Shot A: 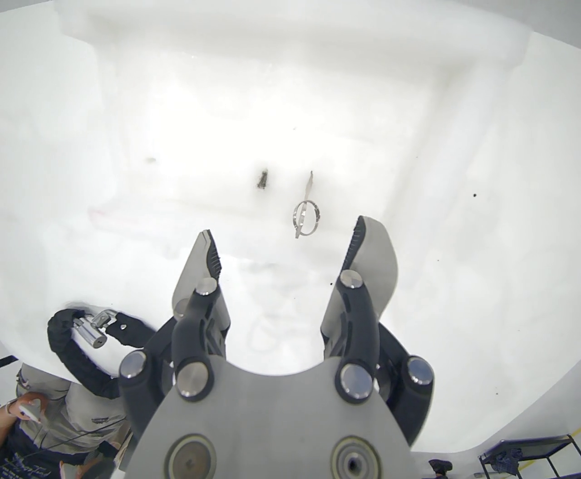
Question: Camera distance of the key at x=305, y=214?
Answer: About 7.6 inches.

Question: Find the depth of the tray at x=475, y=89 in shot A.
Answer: About 5.2 inches.

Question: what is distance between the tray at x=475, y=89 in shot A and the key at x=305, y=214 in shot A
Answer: About 5.9 inches.

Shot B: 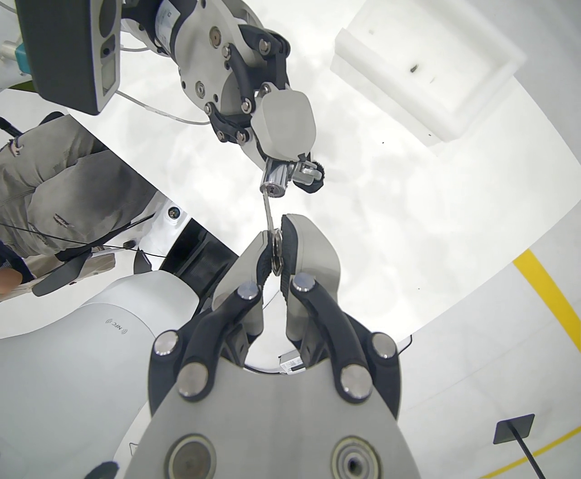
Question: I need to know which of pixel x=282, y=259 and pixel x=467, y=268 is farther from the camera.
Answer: Pixel x=467, y=268.

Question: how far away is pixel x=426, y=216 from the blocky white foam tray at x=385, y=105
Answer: About 9.0 inches.

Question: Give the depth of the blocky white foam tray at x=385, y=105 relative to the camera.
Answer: About 14.7 inches.

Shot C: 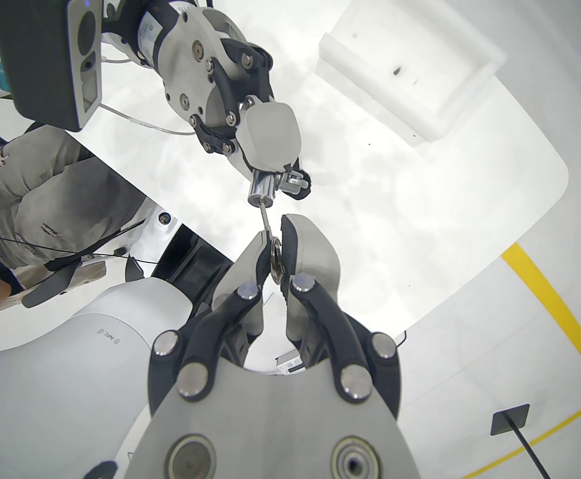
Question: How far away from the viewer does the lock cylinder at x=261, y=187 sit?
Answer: About 6.0 inches.

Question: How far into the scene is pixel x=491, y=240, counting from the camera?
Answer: About 16.9 inches.

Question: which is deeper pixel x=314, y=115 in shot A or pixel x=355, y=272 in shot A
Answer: Pixel x=314, y=115 in shot A.

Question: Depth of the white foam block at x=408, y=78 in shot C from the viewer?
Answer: About 13.8 inches.

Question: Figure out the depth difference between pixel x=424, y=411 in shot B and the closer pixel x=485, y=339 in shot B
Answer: About 9.1 inches.

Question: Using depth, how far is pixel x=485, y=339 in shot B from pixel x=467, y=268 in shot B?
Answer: About 48.4 inches.

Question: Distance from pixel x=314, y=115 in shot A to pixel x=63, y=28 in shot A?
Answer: About 8.5 inches.

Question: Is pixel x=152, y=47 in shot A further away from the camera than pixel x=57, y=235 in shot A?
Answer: No.

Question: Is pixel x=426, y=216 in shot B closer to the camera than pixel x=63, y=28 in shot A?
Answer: No.

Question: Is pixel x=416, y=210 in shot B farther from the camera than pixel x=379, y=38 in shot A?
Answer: Yes.

